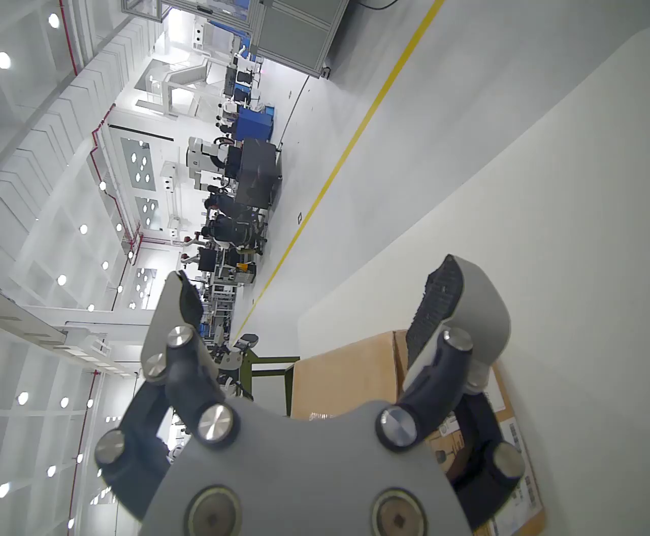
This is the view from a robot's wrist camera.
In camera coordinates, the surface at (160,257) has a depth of 6.765 metres.
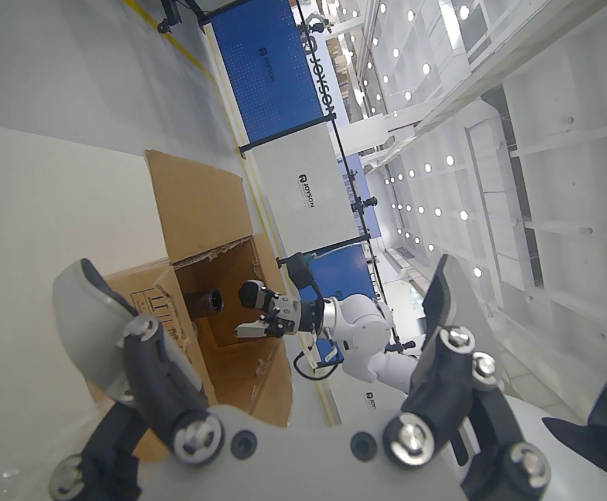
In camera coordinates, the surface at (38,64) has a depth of 1.010 metres.
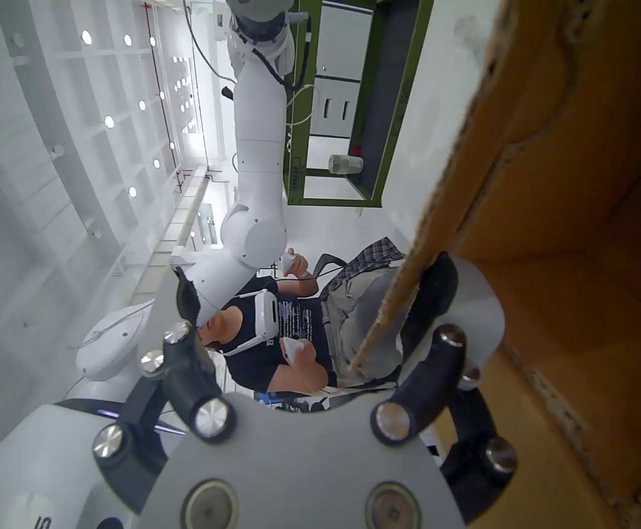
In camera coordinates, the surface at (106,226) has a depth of 4.566 metres.
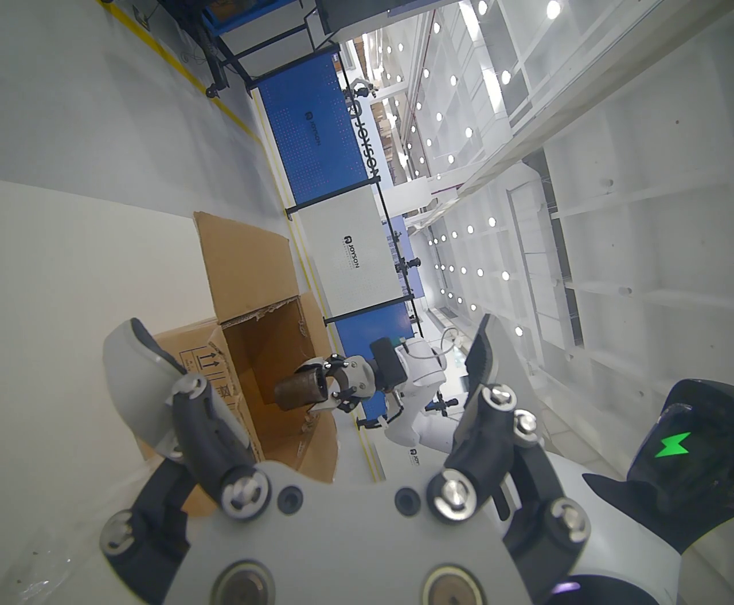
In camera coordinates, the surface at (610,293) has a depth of 4.013 metres.
